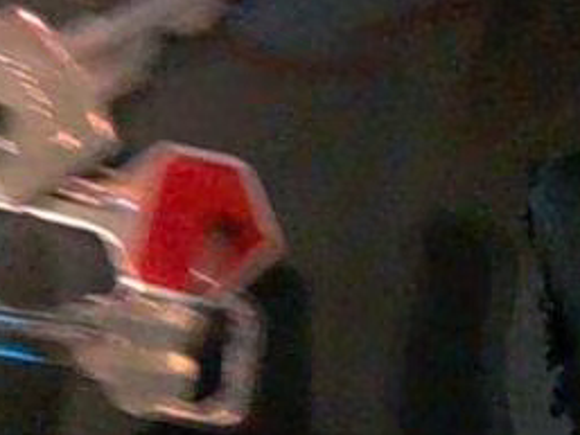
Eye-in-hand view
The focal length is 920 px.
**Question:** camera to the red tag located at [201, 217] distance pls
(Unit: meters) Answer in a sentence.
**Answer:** The depth at the red tag located at [201, 217] is 0.124 meters.

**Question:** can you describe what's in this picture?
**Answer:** it's a blurry, dim close-up with a bunch of shiny, metallic-looking pieces on the left, including an angular one with a red centre and a pale rim. the background is a dark brownish-grey surface, with darker shadowy patches towards the right.

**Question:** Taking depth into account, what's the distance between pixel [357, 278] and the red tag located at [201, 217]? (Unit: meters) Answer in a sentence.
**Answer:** A string stretched from pixel [357, 278] to the red tag located at [201, 217] would measure 0.022 meters.

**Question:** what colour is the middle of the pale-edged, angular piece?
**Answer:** bright red

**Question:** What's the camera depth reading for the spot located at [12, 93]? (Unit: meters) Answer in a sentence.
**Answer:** Measured from the camera, the spot located at [12, 93] is 0.123 meters away.

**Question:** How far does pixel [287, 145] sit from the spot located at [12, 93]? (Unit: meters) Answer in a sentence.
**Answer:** A string stretched from the spot located at [12, 93] to pixel [287, 145] would measure 0.039 meters.

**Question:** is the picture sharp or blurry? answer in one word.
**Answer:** blurry

